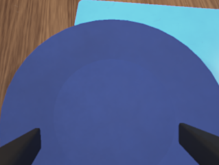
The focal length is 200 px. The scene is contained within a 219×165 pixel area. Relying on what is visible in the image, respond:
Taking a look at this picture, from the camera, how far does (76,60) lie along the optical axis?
244 millimetres

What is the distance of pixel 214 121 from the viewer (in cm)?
21.3

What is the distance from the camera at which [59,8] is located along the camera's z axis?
28.8cm

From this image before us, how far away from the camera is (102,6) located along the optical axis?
29.2 cm

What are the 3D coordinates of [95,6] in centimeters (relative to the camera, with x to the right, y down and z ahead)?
(-2.1, -11.5, 29.2)

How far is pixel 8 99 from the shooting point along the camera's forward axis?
205mm

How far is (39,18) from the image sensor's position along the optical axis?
0.279 meters

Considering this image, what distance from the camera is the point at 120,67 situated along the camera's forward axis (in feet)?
0.811

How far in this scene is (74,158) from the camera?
20.2 cm

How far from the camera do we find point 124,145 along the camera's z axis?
0.210m
